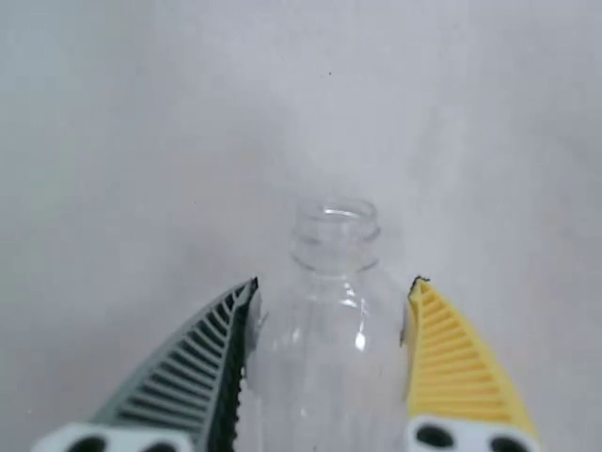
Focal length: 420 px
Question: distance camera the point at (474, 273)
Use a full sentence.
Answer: The point at (474, 273) appears at a camera distance of 0.15 m.

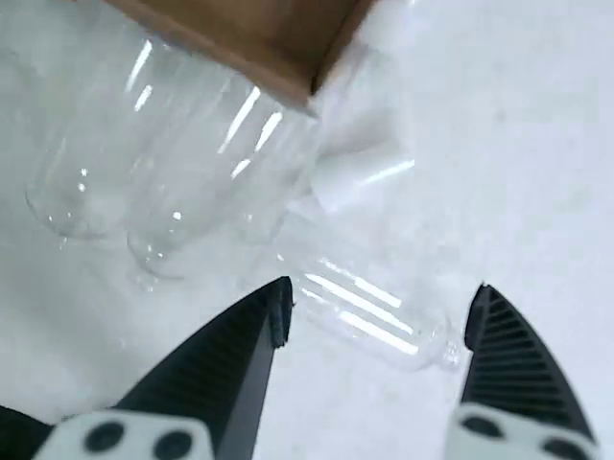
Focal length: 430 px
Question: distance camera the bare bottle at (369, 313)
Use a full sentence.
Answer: The bare bottle at (369, 313) appears at a camera distance of 0.22 m.

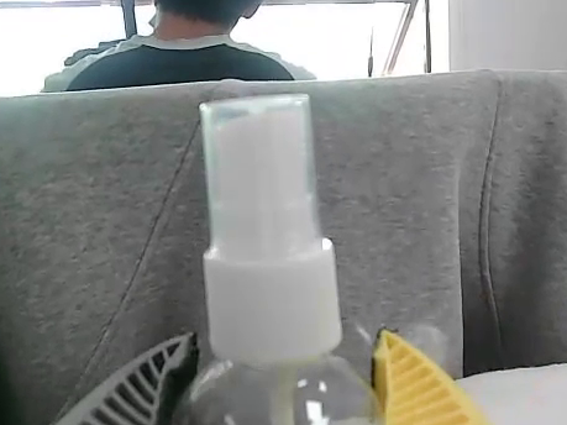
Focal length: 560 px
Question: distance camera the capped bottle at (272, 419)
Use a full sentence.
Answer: The capped bottle at (272, 419) appears at a camera distance of 0.12 m.

